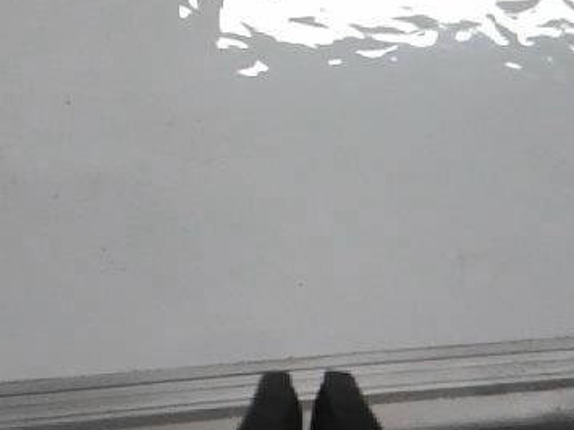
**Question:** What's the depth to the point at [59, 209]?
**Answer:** 17.4 centimetres

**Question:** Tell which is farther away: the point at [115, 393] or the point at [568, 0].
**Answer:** the point at [568, 0]

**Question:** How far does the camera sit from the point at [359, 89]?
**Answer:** 18.6 centimetres

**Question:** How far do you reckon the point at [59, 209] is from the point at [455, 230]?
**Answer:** 8.8 centimetres

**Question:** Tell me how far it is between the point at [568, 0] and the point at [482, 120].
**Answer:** 3.9 centimetres

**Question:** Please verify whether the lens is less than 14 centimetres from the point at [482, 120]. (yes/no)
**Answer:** no

